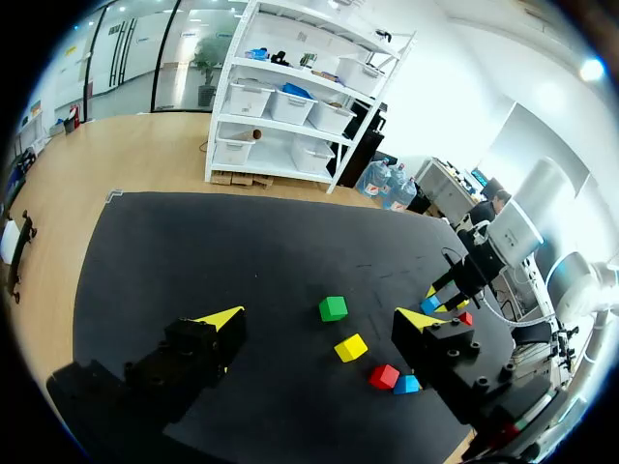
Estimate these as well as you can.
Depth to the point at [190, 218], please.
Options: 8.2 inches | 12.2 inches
12.2 inches
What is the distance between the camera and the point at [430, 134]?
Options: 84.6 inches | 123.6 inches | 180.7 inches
84.6 inches
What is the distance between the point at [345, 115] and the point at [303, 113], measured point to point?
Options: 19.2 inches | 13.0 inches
13.0 inches
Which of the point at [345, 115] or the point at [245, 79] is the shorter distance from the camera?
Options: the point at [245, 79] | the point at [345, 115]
the point at [245, 79]
